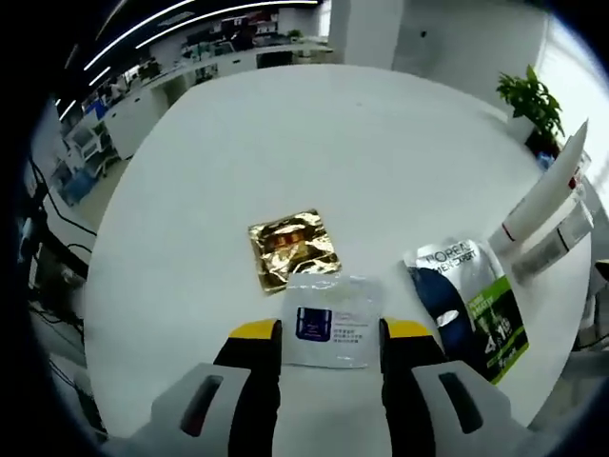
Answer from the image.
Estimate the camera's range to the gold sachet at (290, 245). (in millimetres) Roughly 163 millimetres from the viewpoint.
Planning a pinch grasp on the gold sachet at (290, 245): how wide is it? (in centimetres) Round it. That'd be about 6 centimetres.
